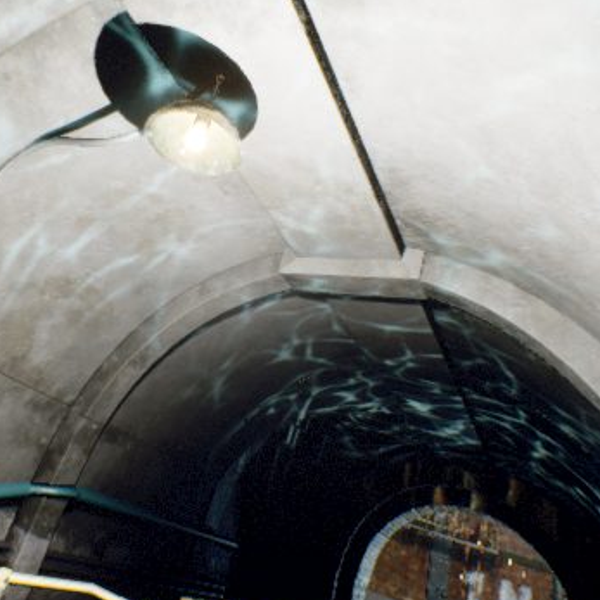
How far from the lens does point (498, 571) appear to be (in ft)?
75.1

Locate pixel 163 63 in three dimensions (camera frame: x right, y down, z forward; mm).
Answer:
(-728, -1265, 2752)

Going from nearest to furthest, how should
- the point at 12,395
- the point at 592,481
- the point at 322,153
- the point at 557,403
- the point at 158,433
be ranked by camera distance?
the point at 322,153, the point at 12,395, the point at 557,403, the point at 158,433, the point at 592,481

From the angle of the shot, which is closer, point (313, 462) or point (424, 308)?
point (424, 308)

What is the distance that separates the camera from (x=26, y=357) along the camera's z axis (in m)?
4.08

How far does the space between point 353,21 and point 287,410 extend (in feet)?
18.2

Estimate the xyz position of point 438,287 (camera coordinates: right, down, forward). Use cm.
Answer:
(92, -11, 402)

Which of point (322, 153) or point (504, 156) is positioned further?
point (322, 153)

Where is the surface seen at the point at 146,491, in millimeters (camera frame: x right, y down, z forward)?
(-1618, 1953, 5773)

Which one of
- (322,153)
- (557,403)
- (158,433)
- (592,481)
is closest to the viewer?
(322,153)

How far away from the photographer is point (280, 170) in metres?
3.43

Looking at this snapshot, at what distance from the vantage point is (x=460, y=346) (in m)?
5.55

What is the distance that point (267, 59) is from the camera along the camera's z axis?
261cm

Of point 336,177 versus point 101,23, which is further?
point 336,177

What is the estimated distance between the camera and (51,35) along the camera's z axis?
8.70ft

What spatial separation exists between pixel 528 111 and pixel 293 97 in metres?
1.11

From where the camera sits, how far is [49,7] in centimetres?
253

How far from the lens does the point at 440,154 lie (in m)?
3.00

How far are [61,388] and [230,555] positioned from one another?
4.92 metres

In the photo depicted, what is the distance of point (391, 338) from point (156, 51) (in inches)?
144

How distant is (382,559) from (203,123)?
2297 centimetres

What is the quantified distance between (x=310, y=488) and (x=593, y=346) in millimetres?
7384

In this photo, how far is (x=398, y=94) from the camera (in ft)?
8.93
